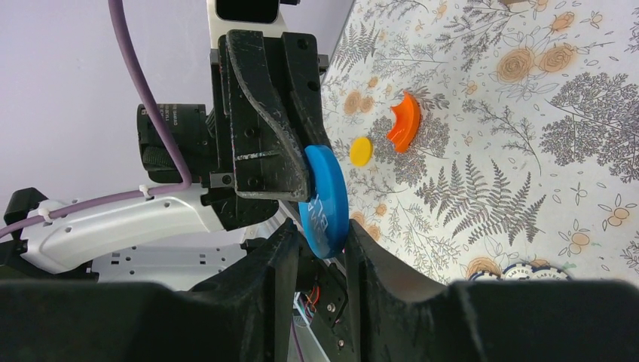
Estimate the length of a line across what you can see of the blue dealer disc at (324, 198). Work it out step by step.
Actual size ~ 4.7 cm
Edge pixels: (324, 145), (324, 258)
Size in the image = 258 - 145 = 113 px
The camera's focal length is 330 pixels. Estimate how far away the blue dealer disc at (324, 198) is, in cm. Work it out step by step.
Distance = focal length * actual size / size in the image = 330 * 4.7 / 113 = 13.7 cm
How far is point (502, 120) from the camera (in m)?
0.366
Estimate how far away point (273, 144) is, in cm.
17.7
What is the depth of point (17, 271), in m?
0.299
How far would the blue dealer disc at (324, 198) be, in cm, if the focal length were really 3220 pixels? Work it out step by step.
Distance = focal length * actual size / size in the image = 3220 * 4.7 / 113 = 133.9 cm
